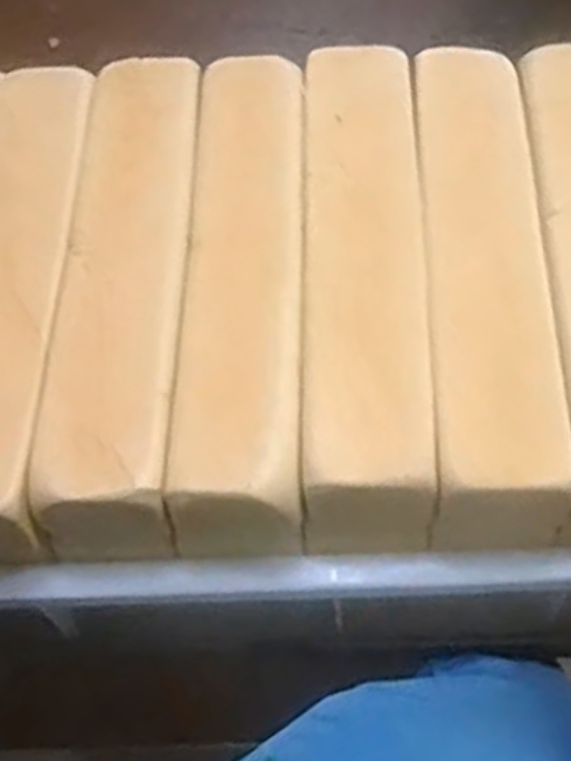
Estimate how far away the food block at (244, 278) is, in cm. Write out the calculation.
Edge pixels: (234, 56), (234, 557)
True size ≈ 33.4 cm
Size in the image = 557 - 56 = 501 px
Focal length ≈ 990 px
Distance from the camera = focal length × true size / size in the image = 990 × 33.4 / 501 = 66.0 cm
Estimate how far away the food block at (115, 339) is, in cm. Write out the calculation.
Edge pixels: (127, 59), (99, 560)
True size ≈ 33.3 cm
Size in the image = √((127 - 99)² + (560 - 59)²) = 502 px
Distance from the camera = focal length × true size / size in the image = 990 × 33.3 / 502 = 65.7 cm
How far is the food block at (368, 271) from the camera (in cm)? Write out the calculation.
Edge pixels: (371, 48), (368, 554)
True size ≈ 33.7 cm
Size in the image = √((371 - 368)² + (554 - 48)²) = 506 px
Distance from the camera = focal length × true size / size in the image = 990 × 33.7 / 506 = 65.9 cm
